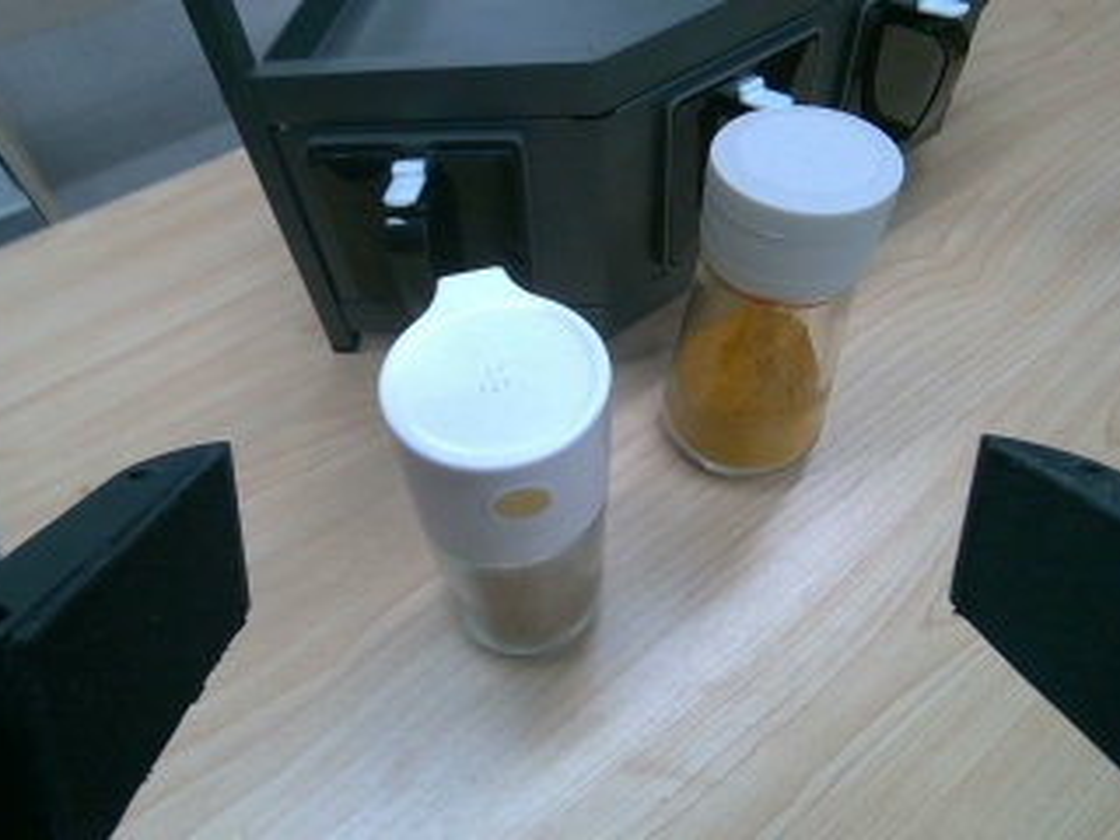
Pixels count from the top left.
> Any idea how wide the brown jar at pixel column 750, row 383 is?
Width-wise, the brown jar at pixel column 750, row 383 comes in at 0.060 m.
> Tell me how long the brown jar at pixel column 750, row 383 is, end to end.
From one end to the other, the brown jar at pixel column 750, row 383 is roughly 0.172 m.
